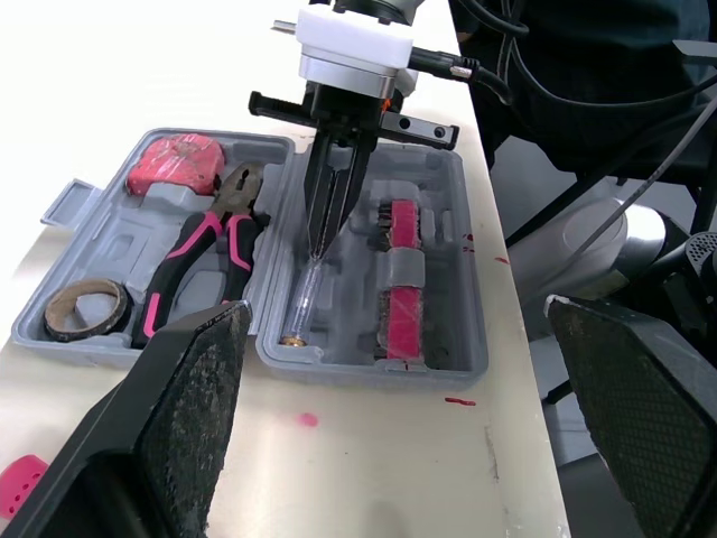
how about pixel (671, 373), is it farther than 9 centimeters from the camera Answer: no
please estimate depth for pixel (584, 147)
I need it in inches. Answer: 33.7 inches
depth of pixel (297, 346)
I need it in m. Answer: 0.222 meters
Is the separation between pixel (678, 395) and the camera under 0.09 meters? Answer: yes
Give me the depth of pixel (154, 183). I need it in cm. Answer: 29.4 centimeters
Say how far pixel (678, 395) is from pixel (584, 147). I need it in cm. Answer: 92.2 centimeters
